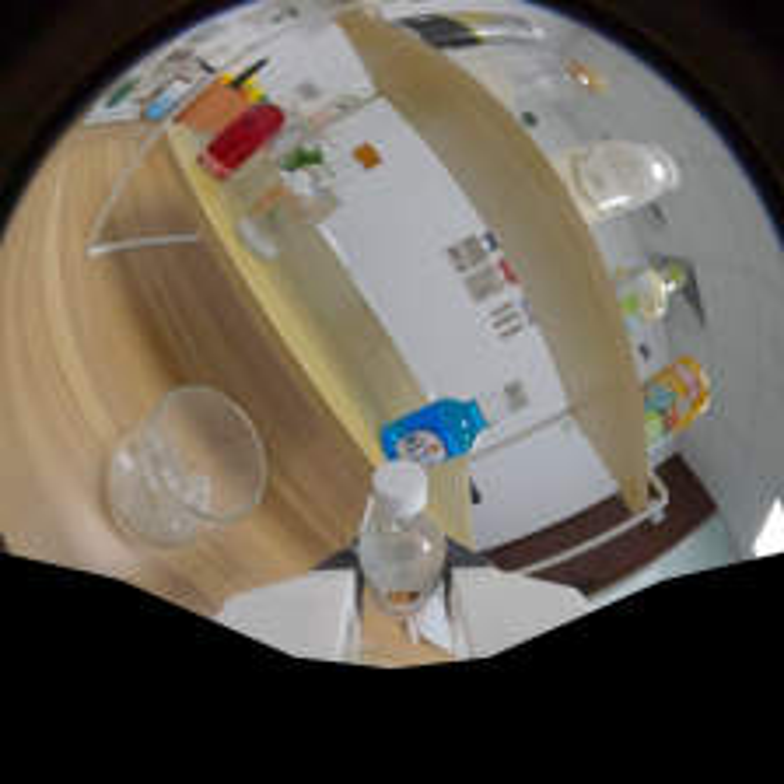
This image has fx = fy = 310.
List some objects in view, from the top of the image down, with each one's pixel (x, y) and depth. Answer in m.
wooden shelf: [551, 250]; 0.158 m
wooden shelf: [306, 306]; 0.198 m
blue bottle: [439, 432]; 0.187 m
clear drinking glass: [194, 467]; 0.162 m

